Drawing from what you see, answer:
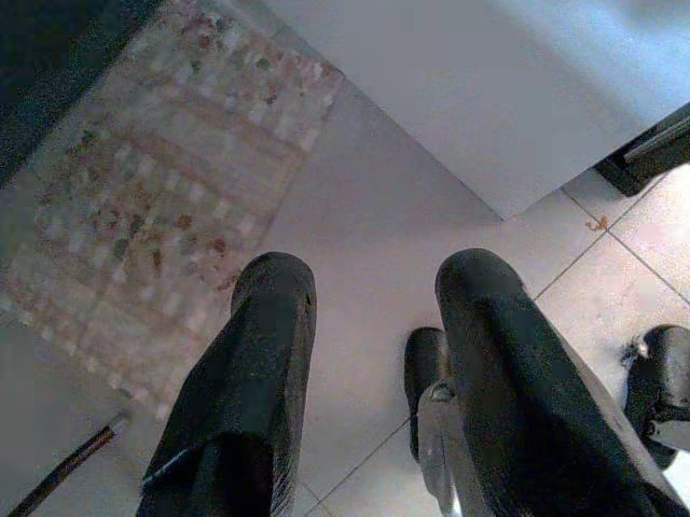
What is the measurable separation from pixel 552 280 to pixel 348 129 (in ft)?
1.191

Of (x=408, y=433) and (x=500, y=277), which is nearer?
(x=500, y=277)

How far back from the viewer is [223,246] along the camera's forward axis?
0.679 m

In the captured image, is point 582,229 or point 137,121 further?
point 137,121

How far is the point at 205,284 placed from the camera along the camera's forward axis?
0.681m

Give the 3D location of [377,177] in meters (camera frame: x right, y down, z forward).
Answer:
(0.045, -0.119, 0.646)

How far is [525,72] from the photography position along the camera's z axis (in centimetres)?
27.6

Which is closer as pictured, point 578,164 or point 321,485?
point 578,164

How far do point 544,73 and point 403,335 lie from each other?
43.2 cm

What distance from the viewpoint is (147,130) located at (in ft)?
2.332

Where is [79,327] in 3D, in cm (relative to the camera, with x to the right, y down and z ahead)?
(-43.8, 11.5, 71.3)

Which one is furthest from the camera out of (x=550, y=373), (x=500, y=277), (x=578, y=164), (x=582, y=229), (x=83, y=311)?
(x=83, y=311)

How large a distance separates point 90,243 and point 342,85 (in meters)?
0.482

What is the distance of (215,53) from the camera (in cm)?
69.8

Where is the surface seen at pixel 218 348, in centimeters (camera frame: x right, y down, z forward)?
(-2.0, 1.4, 6.8)

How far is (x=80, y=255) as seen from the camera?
71.9cm

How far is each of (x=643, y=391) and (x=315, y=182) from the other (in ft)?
1.736

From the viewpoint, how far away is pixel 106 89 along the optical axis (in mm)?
727

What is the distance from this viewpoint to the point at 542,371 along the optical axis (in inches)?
2.41

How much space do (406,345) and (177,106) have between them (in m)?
0.521

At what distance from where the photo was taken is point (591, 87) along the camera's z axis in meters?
0.239

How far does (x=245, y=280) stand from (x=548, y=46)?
231mm

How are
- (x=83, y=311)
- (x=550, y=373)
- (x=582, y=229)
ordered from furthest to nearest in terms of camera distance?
(x=83, y=311) → (x=582, y=229) → (x=550, y=373)
